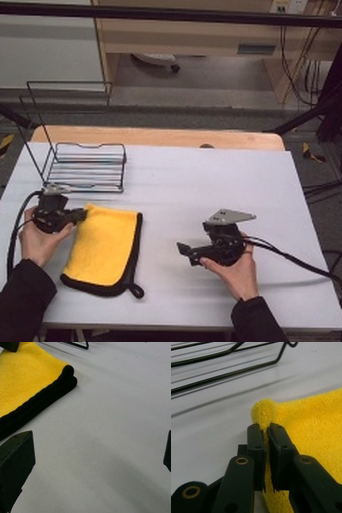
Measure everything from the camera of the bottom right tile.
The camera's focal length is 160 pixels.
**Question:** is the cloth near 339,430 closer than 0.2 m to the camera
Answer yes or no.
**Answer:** yes

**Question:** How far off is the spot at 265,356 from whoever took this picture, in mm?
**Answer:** 195 mm

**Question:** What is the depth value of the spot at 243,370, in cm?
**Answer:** 17.8 cm

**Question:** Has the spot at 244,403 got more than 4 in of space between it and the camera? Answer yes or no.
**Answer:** yes

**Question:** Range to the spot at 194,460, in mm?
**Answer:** 126 mm

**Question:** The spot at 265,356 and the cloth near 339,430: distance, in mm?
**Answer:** 123 mm

